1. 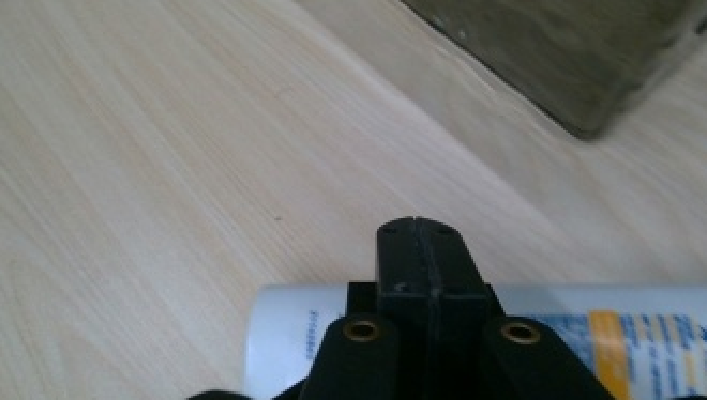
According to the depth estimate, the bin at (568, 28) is 141 mm from the camera.
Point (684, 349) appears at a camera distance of 114 mm.
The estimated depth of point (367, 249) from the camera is 173 mm.
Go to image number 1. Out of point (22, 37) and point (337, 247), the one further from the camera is point (22, 37).
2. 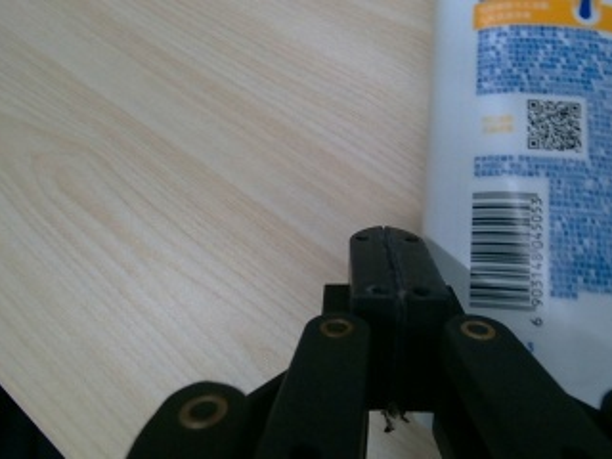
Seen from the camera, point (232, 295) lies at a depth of 140 mm.
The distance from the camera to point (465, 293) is 104 mm.
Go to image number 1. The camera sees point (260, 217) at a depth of 184 mm.
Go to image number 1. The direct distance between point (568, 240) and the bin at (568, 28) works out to 71 mm.
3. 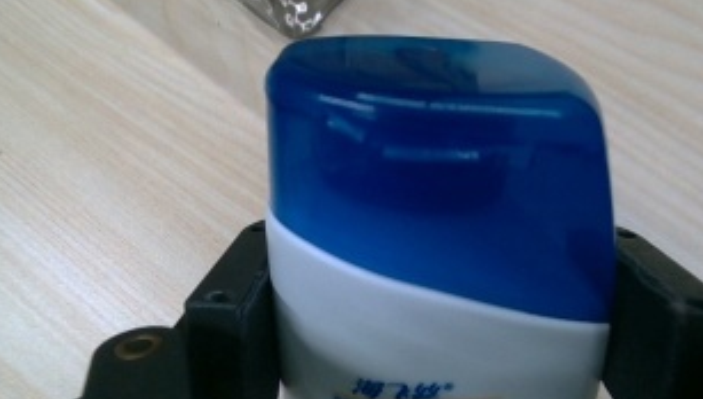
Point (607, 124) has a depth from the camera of 188 mm.
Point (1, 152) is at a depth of 199 mm.
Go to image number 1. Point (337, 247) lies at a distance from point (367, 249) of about 11 mm.
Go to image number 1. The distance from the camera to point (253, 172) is 192 mm.
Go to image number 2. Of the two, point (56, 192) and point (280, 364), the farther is point (56, 192).
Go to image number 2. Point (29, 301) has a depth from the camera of 163 mm.
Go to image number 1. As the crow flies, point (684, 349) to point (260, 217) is 143 mm.
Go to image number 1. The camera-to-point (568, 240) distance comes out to 164 mm.
